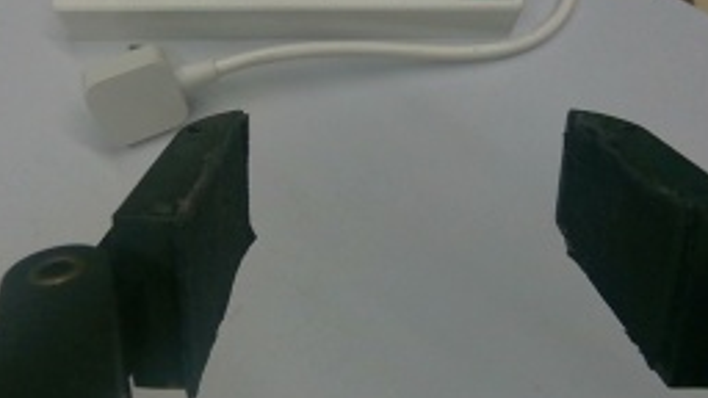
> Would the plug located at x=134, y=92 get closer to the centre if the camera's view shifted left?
yes
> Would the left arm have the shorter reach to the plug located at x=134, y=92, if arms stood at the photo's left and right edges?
yes
